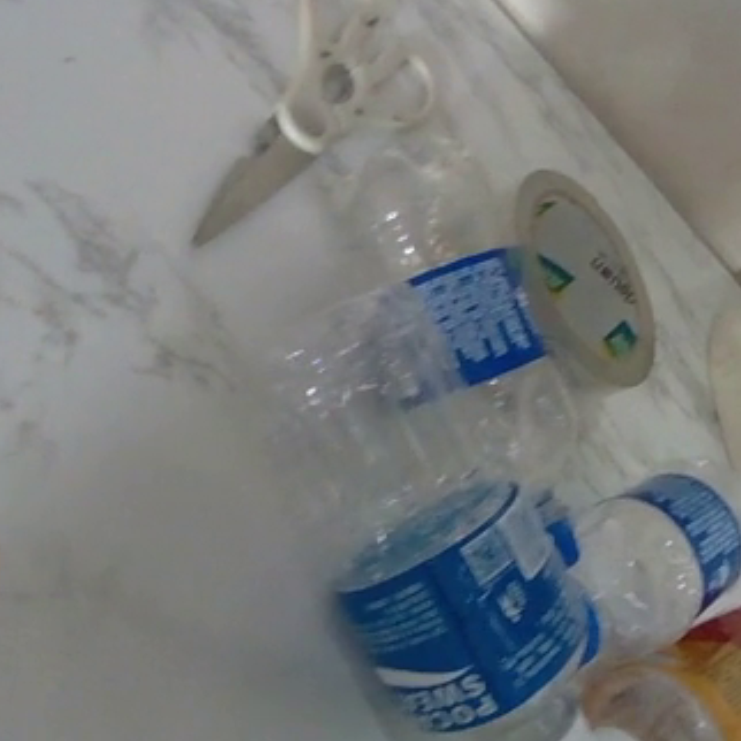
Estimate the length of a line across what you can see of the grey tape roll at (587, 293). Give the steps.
Real span ≈ 9.8 cm
Opposite edges: (540, 170), (621, 386)
Apparent span = √((621 − 540)² + (386 − 170)²) = 231 px
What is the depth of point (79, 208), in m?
0.268
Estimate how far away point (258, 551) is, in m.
0.264
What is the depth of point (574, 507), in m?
0.394
